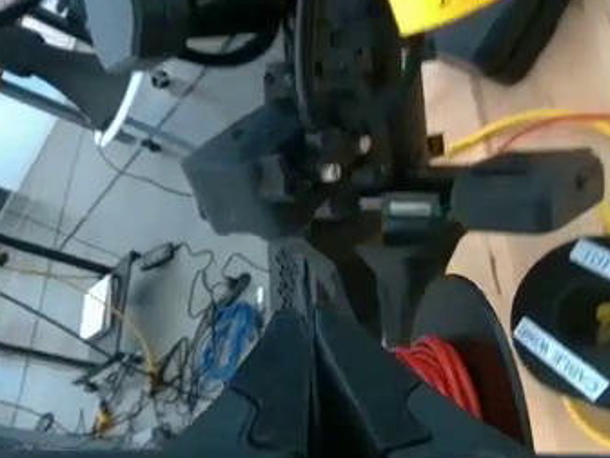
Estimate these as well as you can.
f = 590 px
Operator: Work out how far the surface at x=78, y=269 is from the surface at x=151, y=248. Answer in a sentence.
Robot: My estimate is 0.42m.
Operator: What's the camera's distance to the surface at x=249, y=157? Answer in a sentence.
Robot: It's roughly 0.19m from the lens.
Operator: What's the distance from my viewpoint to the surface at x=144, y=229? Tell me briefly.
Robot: 3.06m from the camera.
